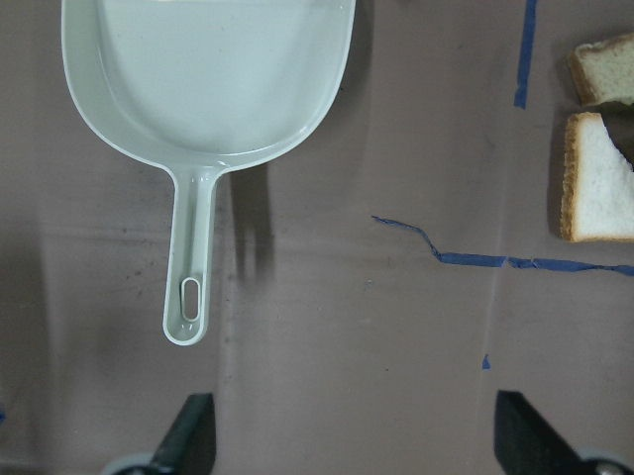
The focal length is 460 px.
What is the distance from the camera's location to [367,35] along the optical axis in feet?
1.279

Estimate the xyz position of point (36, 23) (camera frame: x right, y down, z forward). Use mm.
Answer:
(-244, -185, 394)

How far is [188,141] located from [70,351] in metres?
0.229

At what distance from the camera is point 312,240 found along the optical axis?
1.363 ft

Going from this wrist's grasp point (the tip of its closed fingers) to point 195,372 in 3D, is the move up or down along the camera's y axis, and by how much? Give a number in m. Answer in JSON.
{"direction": "down", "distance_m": 0.070}

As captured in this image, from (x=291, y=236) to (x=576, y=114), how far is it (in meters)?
0.263

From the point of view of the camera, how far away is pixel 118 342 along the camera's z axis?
17.03 inches

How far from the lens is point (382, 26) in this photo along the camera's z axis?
15.29 inches

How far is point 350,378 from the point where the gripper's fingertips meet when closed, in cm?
28.3

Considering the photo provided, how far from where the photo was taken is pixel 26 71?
399 millimetres

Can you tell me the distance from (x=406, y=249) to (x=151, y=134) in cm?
24.8

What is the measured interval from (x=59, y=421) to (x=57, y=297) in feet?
0.407

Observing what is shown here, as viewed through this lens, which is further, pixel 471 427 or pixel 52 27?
pixel 471 427

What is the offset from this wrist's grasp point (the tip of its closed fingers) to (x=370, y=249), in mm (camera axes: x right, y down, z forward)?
(35, -46, 255)

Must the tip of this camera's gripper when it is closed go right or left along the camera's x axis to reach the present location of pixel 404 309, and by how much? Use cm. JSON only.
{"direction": "right", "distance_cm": 6.7}

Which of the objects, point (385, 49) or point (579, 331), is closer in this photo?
point (385, 49)

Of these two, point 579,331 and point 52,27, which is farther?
point 579,331

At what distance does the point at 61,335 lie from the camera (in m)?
0.433

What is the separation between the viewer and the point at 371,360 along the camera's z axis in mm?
430

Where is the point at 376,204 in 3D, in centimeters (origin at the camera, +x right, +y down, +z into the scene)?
(5.1, -3.0, 41.0)

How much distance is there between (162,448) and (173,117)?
1.116 feet

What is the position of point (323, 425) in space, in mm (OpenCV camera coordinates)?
(4, 179, 440)

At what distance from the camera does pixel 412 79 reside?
39.4 cm

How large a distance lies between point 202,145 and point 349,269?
6.70 inches

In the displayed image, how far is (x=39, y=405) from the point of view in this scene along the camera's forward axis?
44.3 centimetres
